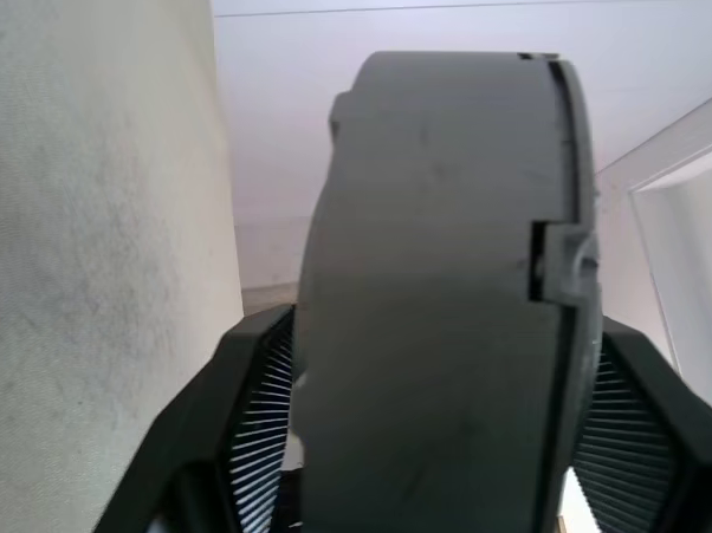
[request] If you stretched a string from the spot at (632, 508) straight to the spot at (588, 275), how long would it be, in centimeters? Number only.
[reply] 3.5
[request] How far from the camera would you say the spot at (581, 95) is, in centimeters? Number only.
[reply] 7.7
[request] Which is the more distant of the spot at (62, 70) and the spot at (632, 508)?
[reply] spot at (62, 70)
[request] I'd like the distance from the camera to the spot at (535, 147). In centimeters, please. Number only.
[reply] 7.0
